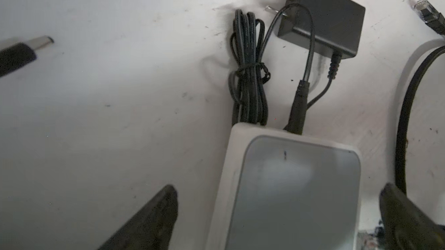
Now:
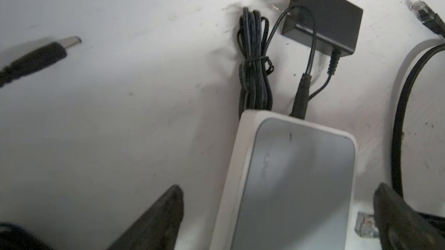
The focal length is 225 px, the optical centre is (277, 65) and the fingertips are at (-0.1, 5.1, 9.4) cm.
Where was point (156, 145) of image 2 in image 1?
[137, 162]
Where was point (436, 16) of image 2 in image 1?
[439, 16]
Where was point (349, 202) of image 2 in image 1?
[353, 223]
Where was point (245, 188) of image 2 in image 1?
[232, 217]
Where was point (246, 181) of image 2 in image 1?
[233, 210]
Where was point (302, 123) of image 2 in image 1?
[298, 139]
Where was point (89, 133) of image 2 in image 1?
[62, 151]
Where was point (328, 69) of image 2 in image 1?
[328, 73]
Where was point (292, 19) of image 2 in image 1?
[289, 21]
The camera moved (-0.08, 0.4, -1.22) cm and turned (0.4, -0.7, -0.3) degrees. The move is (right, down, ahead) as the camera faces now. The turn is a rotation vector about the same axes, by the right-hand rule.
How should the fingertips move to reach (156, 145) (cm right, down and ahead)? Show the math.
Match in image 1: (137, 162)
Lens distortion: small
Corrected for the turn = (137, 162) rotated by (-0.4, 0.7, 0.3) degrees = (140, 162)
Parallax in y = 162 - 145 = 17 px
Pixels from centre = 162 - 65 = 97 px
Depth = (focal length * move down - pixels from centre * move ahead) / parallax = (225 * 0.4 - 97 * (-1.22)) / 17 = (90 - (-118.34)) / 17 = 208.34 / 17 = 12.3 cm
Right of the camera: about -6.7 cm
Down from the camera: about 4.0 cm
Offset = (right, down, depth) - fingertips = (-6.7, 4.0, 12.3) - (-0.1, 5.1, 9.4) = (-6.6, -1.1, 2.9) cm
Between the fingers? no
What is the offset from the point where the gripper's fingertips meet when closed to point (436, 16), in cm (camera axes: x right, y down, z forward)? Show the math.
Match in image 1: (439, 16)
Lens distortion: small
Corrected for the turn = (439, 16) rotated by (-0.4, 0.7, 0.3) degrees = (443, 18)
Parallax in x = 443 - 436 = 7 px, too small to triangulate
Depth by eye: about 22.9 cm
Right of the camera: about 16.2 cm
Down from the camera: about -4.7 cm
Offset = (right, down, depth) - fingertips = (16.2, -4.7, 22.9) - (-0.1, 5.1, 9.4) = (16.3, -9.8, 13.5) cm
Between the fingers? no
